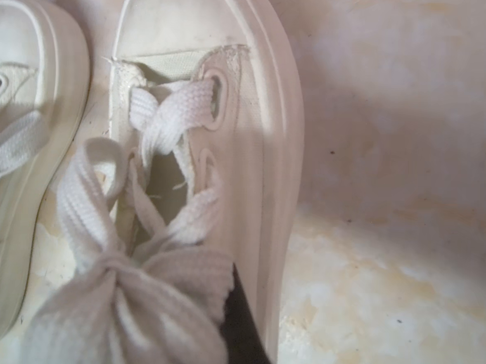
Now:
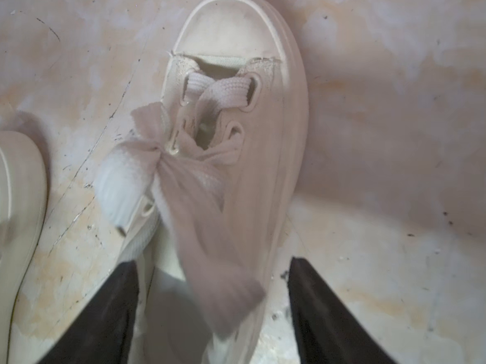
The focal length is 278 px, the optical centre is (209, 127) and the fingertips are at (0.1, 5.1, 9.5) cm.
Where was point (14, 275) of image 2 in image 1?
[47, 169]
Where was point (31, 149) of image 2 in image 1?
[75, 28]
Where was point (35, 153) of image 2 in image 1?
[79, 34]
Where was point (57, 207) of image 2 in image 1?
[100, 101]
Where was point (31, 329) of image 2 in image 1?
[62, 230]
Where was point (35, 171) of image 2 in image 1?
[81, 54]
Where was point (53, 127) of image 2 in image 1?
[98, 11]
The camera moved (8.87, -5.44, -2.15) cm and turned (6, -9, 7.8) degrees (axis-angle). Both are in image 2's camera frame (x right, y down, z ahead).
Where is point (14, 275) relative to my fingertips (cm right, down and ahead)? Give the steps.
Same point in image 1: (47, 169)
Lens distortion: small
Without the rotation = (47, 169) rotated by (-6, 9, -7.8) degrees = (106, 213)
Disparity in x = 106 - 14 = 92 px
Pixels from centre = 106 - 209 = -103 px
Depth = (focal length * move right - pixels from centre * move ahead) / disparity = (278 * 8.87 - (-103) * (-2.15)) / 92 = (2465.86 - 221.45) / 92 = 2244.41 / 92 = 24.4 cm
Right of the camera: about -17.2 cm
Down from the camera: about 12.2 cm
Offset = (right, down, depth) - fingertips = (-17.2, 12.2, 24.4) - (0.1, 5.1, 9.5) = (-17.3, 7.1, 14.9) cm
Between the fingers? no
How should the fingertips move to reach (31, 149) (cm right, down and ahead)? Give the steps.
Same point in image 1: (75, 28)
Lens distortion: small
Without the rotation = (75, 28) rotated by (-6, 9, -7.8) degrees = (119, 79)
Disparity in x = 119 - 31 = 88 px
Pixels from centre = 119 - 209 = -90 px
Depth = (focal length * move right - pixels from centre * move ahead) / disparity = (278 * 8.87 - (-90) * (-2.15)) / 88 = (2465.86 - 193.5) / 88 = 2272.36 / 88 = 25.8 cm
Right of the camera = (x - centre x) * depth / focal length = (31 - 209) * 25.8 / 278 = -16.5 cm
Down from the camera = (y - centre y) * depth / focal length = (149 - 127) * 25.8 / 278 = 2.0 cm
Offset = (right, down, depth) - fingertips = (-16.5, 2.0, 25.8) - (0.1, 5.1, 9.5) = (-16.6, -3.1, 16.3) cm
Between the fingers? no
